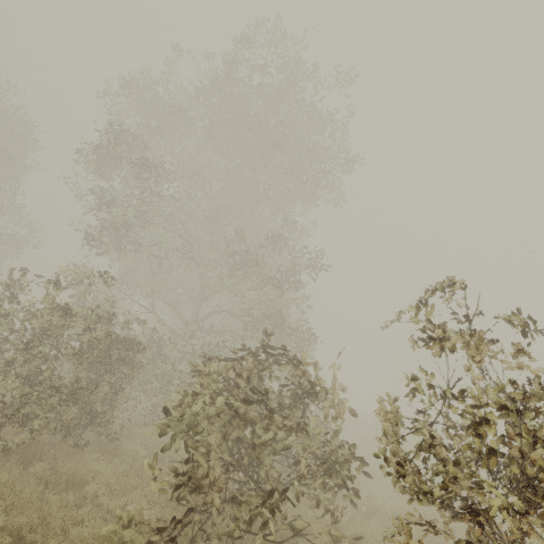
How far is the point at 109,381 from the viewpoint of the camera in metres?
8.75

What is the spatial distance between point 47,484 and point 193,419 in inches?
179

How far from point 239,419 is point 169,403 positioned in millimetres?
1109

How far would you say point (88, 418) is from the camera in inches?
339

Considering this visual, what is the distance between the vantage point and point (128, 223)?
44.6ft

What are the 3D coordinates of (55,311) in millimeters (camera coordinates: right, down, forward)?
(-4647, 851, 7553)

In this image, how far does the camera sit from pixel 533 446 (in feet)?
6.34

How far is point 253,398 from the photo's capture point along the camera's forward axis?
20.5 feet

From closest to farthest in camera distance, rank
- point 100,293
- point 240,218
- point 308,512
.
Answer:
point 308,512 → point 100,293 → point 240,218

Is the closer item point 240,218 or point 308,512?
point 308,512

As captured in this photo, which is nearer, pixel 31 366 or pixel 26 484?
pixel 26 484

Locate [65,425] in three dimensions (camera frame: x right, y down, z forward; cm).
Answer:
(-490, 363, 833)

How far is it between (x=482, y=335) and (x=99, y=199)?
13225 millimetres

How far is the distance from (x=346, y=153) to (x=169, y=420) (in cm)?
1736

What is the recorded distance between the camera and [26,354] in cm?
699

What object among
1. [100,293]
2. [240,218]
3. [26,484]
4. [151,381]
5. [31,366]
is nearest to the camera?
[26,484]

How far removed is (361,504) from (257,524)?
4.90 m

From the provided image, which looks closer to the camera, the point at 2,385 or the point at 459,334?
the point at 459,334

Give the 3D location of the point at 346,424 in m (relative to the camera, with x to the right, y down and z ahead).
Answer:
(5.24, 10.76, 25.74)

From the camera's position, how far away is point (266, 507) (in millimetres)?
4501

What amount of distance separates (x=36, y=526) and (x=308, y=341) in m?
10.6

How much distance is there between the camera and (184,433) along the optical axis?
5412 millimetres
